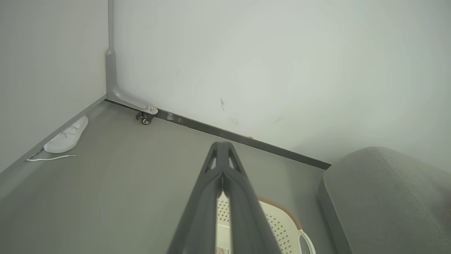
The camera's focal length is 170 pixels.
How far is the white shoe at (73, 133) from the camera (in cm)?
50.6
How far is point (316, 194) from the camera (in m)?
0.728
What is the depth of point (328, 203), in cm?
61.5
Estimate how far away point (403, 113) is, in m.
0.667
